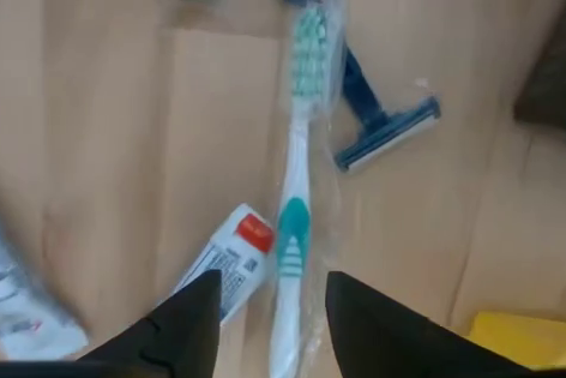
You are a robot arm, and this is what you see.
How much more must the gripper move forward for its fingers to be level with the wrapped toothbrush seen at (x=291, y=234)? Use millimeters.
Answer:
About 43 mm.
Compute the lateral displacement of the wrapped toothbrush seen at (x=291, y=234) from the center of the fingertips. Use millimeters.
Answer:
Something like 7 mm right.
